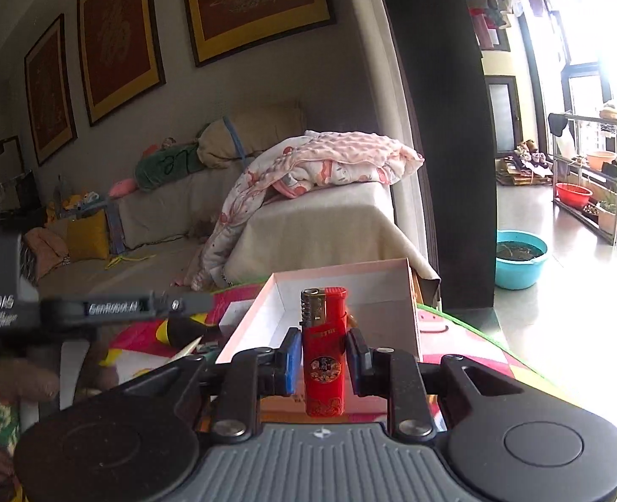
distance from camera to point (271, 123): 114.5 cm.
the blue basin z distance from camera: 110.3 cm.
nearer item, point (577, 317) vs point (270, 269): Point (270, 269).
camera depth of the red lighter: 12.4 cm.
